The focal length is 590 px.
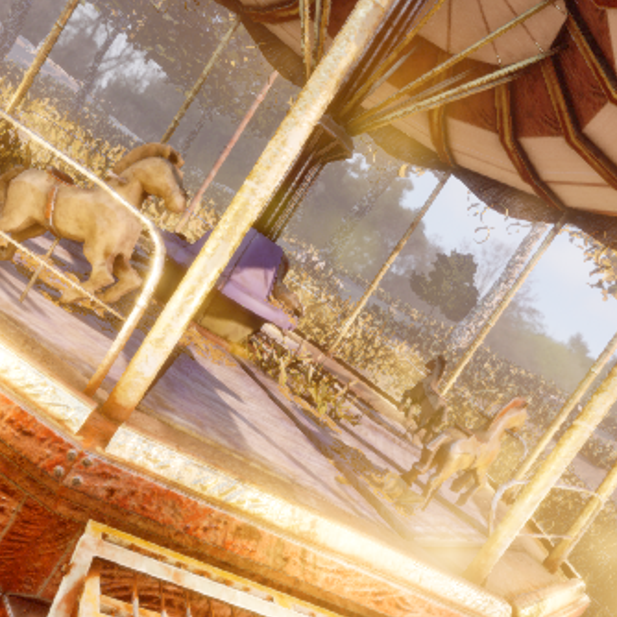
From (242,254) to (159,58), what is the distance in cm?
4659

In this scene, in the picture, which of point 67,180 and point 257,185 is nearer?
point 257,185

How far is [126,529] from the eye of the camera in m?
2.17

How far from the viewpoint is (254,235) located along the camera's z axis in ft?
17.8

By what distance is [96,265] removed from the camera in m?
2.75

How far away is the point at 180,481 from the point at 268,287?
3778 mm

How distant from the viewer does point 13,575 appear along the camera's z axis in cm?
230

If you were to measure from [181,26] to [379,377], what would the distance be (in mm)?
35525

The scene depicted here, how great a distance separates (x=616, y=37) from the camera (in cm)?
433

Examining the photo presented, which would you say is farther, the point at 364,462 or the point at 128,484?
the point at 364,462

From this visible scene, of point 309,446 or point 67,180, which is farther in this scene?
point 309,446

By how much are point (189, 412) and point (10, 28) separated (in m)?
55.2

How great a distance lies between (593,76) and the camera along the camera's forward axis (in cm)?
517

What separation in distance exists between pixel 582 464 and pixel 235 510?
24497 millimetres

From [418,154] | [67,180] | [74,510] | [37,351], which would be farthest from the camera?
[418,154]

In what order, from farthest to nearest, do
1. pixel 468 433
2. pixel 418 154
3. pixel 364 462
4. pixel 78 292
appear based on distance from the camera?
pixel 418 154, pixel 364 462, pixel 468 433, pixel 78 292

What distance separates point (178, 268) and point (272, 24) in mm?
4228

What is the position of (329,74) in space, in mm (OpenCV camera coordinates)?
(70, -758, 2013)

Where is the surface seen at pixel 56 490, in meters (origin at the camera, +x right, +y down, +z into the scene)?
(-0.84, 0.62, 1.94)

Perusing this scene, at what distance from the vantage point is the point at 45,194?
2861 mm

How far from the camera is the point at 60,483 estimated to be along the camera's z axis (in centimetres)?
175

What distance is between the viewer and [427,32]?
22.5 feet

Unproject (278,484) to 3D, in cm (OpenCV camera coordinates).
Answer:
(-13, 76, 248)
